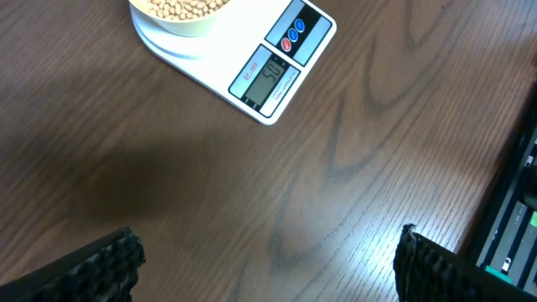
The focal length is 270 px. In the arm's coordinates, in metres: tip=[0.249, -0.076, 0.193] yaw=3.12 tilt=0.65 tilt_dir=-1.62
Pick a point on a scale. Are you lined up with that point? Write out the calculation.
Scale: pixel (276, 63)
Where the gripper would land if lowered straight down: (264, 219)
Offset right in the picture ≈ 0.009 m
Offset up in the picture ≈ 0.170 m
Picture right, in the arm's axes = (cos(yaw), sin(yaw)) = (cos(3.12), sin(3.12)) = (-1.000, 0.022)
Picture up, in the arm's axes = (-sin(yaw), cos(yaw)) = (-0.022, -1.000)
Move = offset right × picture right + offset up × picture up = 0.009 × (-1.000, 0.022) + 0.170 × (-0.022, -1.000) = (-0.013, -0.170) m
Target = tip + move = (0.249, -0.076) + (-0.013, -0.170) = (0.236, -0.246) m
Distance to move = √((-0.013)² + (-0.170)²) = 0.170 m
Lined up (within 0.02 m)? 0.170 ≥ 0.02, so no
